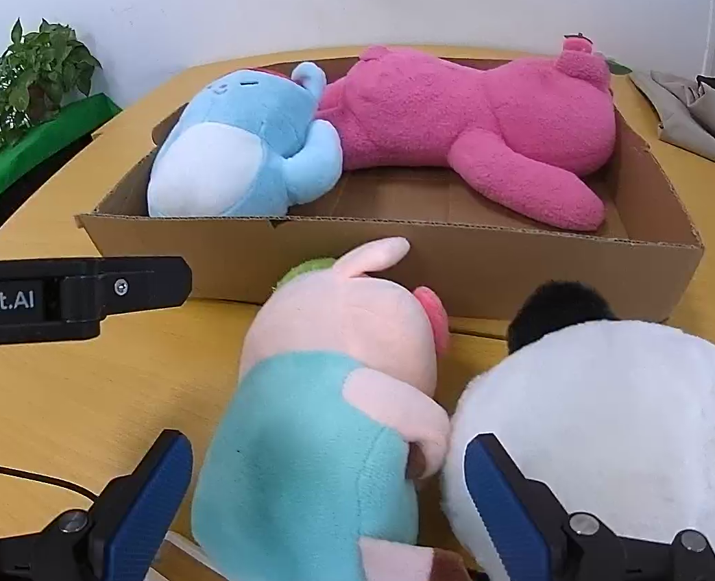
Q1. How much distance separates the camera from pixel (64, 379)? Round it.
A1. 27 centimetres

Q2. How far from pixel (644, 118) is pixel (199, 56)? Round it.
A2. 101 centimetres

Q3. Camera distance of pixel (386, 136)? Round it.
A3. 35 centimetres

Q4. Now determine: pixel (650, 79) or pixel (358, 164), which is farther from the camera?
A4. Pixel (650, 79)

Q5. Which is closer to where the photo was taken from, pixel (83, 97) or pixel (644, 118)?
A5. Pixel (644, 118)

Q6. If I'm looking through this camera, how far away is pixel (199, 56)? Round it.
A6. 93 centimetres

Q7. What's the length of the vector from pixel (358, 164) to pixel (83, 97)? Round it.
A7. 118 centimetres

